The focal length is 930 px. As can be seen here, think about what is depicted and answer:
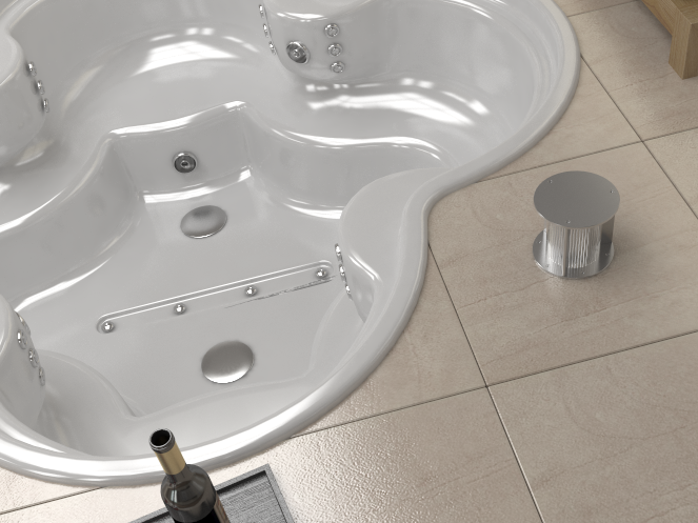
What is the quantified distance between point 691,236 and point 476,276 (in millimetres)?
407

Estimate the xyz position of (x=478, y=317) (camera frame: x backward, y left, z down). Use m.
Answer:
(-1.67, -0.23, 0.10)

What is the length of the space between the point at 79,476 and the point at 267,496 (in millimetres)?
321

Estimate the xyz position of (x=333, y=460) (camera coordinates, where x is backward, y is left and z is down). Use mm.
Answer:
(-1495, 26, 322)

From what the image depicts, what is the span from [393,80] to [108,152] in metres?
0.89

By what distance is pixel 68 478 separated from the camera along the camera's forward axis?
1.52 meters

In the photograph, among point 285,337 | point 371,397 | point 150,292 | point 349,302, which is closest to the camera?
point 371,397

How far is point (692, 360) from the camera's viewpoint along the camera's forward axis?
1.54 m

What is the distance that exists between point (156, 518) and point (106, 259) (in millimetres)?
1525

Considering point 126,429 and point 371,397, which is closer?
point 371,397

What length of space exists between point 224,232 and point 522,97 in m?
0.99

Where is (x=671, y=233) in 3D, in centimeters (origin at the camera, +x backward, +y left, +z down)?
(-175, -60, -5)

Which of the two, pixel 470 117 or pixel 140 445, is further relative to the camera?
pixel 470 117

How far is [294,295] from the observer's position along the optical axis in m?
2.65

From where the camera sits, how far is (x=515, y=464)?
144 centimetres

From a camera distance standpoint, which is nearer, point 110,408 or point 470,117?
point 110,408

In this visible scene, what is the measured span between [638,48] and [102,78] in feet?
5.60

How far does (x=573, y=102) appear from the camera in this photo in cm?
206

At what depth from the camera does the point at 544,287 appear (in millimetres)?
1693

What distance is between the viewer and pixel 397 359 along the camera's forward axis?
1623mm

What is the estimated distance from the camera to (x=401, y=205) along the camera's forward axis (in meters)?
1.97

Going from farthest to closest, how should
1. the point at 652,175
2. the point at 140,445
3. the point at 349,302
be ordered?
the point at 349,302
the point at 140,445
the point at 652,175

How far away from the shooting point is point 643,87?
2.06m
